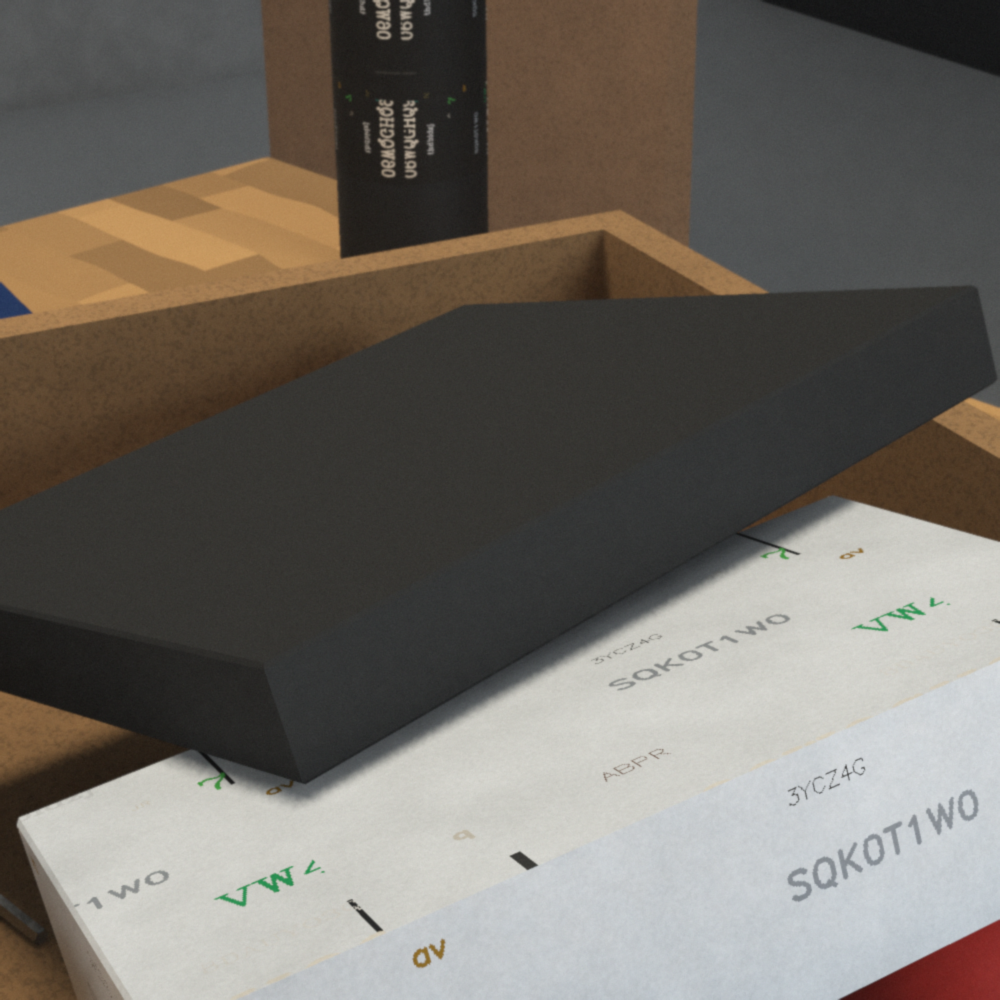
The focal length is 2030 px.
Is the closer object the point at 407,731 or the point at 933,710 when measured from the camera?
the point at 933,710

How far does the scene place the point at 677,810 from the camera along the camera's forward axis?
0.29 metres

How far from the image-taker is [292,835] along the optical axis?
0.31 meters

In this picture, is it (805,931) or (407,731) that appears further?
(407,731)

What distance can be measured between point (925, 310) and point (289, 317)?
0.735ft

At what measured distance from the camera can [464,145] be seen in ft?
2.55

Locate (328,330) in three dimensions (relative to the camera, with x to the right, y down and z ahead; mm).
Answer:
(-50, -49, 590)

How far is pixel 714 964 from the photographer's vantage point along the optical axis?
29.4cm

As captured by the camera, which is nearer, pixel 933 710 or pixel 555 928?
pixel 555 928

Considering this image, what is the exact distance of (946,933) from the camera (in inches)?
12.23

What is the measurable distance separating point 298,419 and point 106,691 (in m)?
0.12

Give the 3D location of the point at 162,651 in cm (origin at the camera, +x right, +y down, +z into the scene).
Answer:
(-5.8, 2.6, 34.9)

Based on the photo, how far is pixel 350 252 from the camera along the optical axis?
801 mm

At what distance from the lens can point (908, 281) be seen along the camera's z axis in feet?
10.35

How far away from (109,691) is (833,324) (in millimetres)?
167

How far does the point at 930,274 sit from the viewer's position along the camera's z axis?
10.440 ft

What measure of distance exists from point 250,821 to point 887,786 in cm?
9.9

